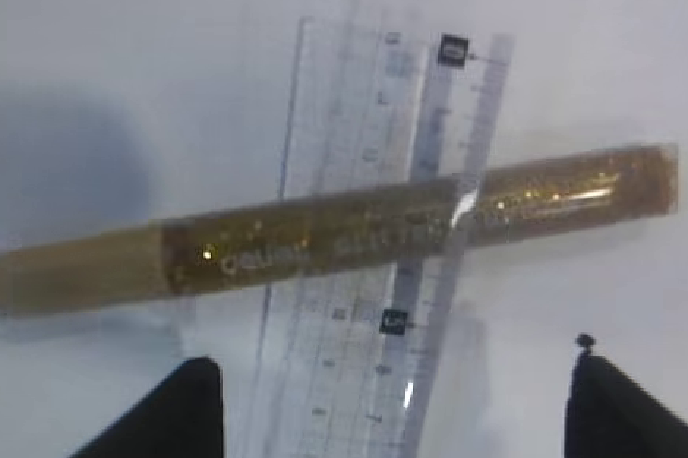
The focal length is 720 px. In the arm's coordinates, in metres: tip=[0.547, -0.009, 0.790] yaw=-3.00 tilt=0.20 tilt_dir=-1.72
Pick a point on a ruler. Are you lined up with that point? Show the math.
Ruler: pixel (353, 447)
Spot straight below the gripper: (386, 351)
Error right in the picture ≈ -0.007 m
Error up in the picture ≈ -0.020 m
Picture right, in the arm's axes = (cos(yaw), sin(yaw)) = (cos(-3.00), sin(-3.00)) = (-0.990, -0.141)
Picture up, in the arm's axes = (-sin(yaw), cos(yaw)) = (0.141, -0.990)
Move = error right × picture right + error up × picture up = -0.007 × (-0.990, -0.141) + (-0.020) × (0.141, -0.990) = (0.004, 0.021) m
New position = tip + move = (0.547, -0.009) + (0.004, 0.021) = (0.551, 0.012) m
Length of the move = √(0.004² + 0.021²) = 0.021 m
Lined up (within 0.02 m)? 0.021 ≥ 0.02, so no
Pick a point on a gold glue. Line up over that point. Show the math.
Gold glue: pixel (338, 242)
Spot straight below the gripper: (386, 351)
Error right in the picture ≈ -0.010 m
Error up in the picture ≈ 0.025 m
Picture right, in the arm's axes = (cos(yaw), sin(yaw)) = (cos(-3.00), sin(-3.00)) = (-0.990, -0.141)
Picture up, in the arm's axes = (-sin(yaw), cos(yaw)) = (0.141, -0.990)
Move = error right × picture right + error up × picture up = -0.010 × (-0.990, -0.141) + 0.025 × (0.141, -0.990) = (0.013, -0.023) m
New position = tip + move = (0.547, -0.009) + (0.013, -0.023) = (0.560, -0.032) m
Length of the move = √(0.013² + (-0.023)²) = 0.026 m
Already lined up (within 0.02 m)? 0.026 ≥ 0.02, so no
